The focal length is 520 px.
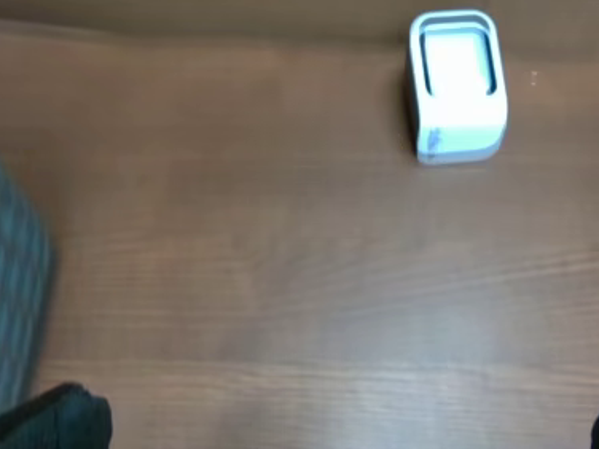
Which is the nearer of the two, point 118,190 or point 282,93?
point 118,190

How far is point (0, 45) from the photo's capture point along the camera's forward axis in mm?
631

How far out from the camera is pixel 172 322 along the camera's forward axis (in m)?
0.479

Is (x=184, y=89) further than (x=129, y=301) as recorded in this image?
Yes

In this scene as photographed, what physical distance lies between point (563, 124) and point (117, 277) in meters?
0.494

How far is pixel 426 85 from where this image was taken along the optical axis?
495 mm

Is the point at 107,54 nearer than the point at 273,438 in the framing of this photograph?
No

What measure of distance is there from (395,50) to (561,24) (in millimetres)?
188

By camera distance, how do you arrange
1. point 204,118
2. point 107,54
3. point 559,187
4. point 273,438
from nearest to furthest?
1. point 273,438
2. point 559,187
3. point 204,118
4. point 107,54

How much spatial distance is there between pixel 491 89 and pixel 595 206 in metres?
0.164

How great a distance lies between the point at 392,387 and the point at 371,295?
0.086m

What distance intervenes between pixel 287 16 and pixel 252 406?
42.6 centimetres

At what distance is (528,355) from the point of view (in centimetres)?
44.9

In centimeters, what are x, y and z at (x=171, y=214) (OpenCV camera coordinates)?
(-12.5, -1.0, 52.7)

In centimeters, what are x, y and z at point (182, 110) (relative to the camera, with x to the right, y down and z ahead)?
(-12.6, -12.4, 58.1)

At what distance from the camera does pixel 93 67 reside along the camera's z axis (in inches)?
24.10

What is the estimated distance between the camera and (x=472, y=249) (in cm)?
49.5

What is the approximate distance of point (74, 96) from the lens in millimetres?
595

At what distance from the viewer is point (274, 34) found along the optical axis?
0.624 m

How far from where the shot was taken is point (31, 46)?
62.8 cm

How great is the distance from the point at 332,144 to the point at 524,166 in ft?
0.680

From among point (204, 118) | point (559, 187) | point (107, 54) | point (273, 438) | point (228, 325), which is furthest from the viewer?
point (107, 54)

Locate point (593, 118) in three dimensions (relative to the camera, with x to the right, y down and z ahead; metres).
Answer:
(0.332, -0.120, 0.556)
